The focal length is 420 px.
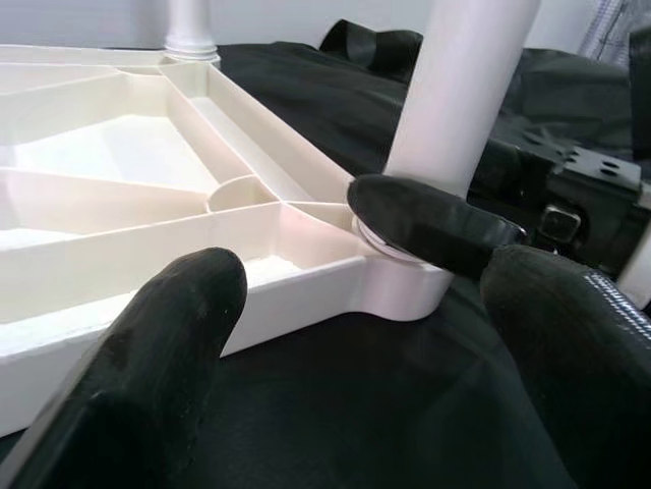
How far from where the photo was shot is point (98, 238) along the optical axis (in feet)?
0.503

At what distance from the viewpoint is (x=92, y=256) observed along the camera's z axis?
15.5 centimetres

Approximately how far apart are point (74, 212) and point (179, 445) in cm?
17.0

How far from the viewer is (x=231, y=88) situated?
1.068 ft

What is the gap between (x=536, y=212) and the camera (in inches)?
6.83

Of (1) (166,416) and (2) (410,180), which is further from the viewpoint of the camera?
(2) (410,180)

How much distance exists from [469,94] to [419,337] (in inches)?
4.60

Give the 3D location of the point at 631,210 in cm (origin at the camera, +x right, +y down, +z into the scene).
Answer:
(10.7, -1.3, 14.6)

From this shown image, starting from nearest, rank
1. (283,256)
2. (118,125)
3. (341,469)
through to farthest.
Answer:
(341,469) < (283,256) < (118,125)

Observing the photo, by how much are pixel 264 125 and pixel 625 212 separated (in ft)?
0.726

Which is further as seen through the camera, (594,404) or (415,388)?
(415,388)

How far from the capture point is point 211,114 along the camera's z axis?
1.107 feet

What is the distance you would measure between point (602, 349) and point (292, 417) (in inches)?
4.97

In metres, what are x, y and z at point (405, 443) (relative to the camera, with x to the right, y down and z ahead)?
(0.029, 0.077, 0.161)

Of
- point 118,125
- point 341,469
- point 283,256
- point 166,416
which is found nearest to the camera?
point 166,416

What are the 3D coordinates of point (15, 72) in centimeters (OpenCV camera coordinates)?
(-20.9, -11.6, 27.3)

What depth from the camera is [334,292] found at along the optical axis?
180mm

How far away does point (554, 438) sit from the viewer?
74 mm

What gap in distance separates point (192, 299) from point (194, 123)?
23.9 cm

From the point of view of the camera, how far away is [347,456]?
15.3 cm

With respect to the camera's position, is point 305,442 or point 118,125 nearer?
point 305,442

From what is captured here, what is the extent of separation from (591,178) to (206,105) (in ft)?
0.979

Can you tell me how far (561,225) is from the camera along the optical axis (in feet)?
0.525
